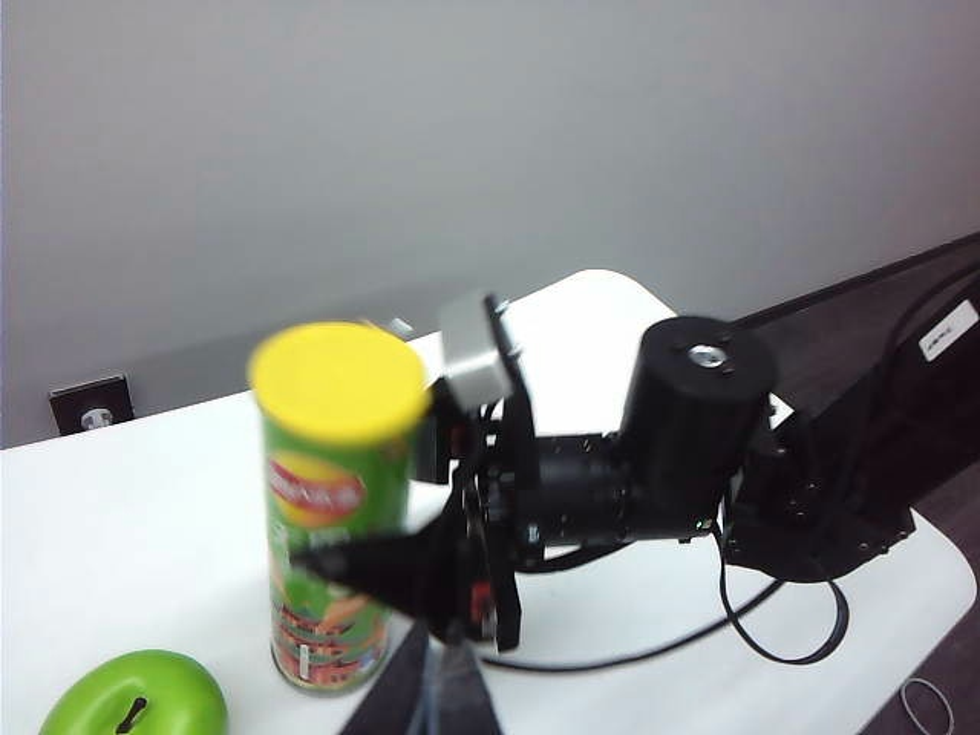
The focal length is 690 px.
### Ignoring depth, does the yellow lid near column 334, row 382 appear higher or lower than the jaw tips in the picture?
Higher.

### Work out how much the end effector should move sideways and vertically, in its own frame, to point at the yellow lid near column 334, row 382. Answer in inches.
2.4 in left, then 2.5 in down.

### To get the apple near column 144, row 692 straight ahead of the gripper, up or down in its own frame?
Down.

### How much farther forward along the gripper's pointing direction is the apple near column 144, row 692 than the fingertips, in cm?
14.0 cm.

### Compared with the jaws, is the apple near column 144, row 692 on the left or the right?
Left.

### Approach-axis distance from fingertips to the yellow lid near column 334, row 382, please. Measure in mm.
183 mm.

